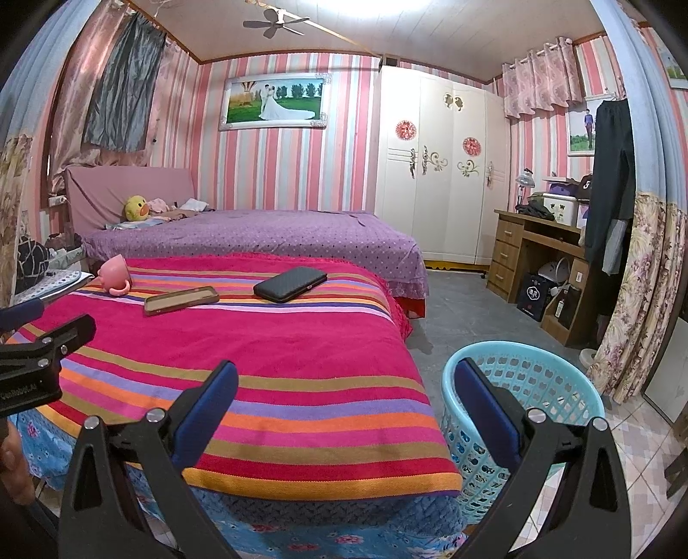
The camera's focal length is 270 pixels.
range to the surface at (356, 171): 2.9 m
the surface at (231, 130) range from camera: 2.6 m
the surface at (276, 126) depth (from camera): 2.7 m
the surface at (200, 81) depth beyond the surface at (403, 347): 2.0 m
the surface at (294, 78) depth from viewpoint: 2.5 m
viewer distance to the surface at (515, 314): 1.7 m
